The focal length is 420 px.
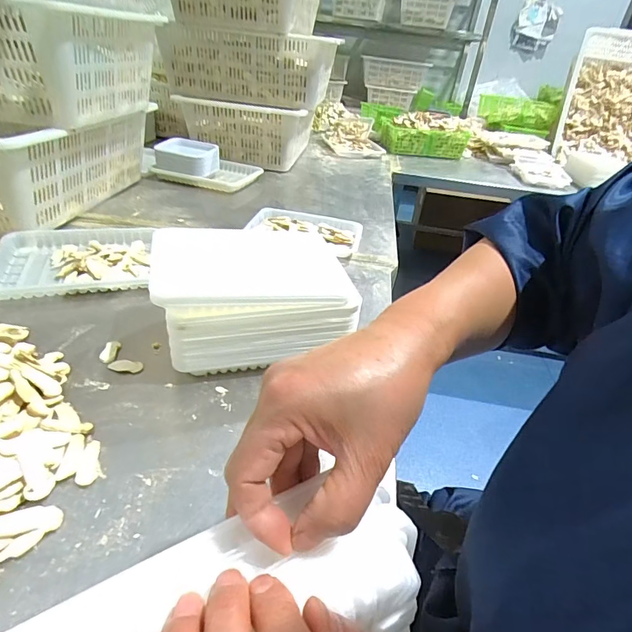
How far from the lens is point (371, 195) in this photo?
1.221m

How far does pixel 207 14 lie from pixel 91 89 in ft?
1.907

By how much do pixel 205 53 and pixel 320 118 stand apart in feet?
3.168

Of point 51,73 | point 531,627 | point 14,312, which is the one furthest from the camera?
point 51,73

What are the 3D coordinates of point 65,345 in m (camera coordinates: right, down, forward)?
(-0.339, 0.040, 0.562)

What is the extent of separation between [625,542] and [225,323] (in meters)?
0.399

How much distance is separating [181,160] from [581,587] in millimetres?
1217

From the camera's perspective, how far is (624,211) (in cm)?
23.8

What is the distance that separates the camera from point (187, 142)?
4.014ft

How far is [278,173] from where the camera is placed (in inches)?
53.34

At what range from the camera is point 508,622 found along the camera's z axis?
17.2 cm

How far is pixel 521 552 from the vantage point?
0.592 ft

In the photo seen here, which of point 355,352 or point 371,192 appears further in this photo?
point 371,192

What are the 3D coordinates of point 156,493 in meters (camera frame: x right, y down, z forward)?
(-0.152, 0.169, 0.395)

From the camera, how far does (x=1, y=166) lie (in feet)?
2.265

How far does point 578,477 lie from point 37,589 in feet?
1.268

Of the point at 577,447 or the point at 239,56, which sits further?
the point at 239,56

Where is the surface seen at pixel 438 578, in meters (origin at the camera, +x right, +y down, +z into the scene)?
(0.090, 0.193, 0.304)

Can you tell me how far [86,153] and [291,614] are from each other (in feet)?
3.203

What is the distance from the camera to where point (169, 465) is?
0.422 metres

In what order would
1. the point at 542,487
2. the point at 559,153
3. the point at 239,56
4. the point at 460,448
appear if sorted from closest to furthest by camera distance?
the point at 542,487, the point at 239,56, the point at 460,448, the point at 559,153

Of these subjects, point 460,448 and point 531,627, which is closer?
point 531,627

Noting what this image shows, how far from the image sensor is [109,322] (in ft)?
1.986
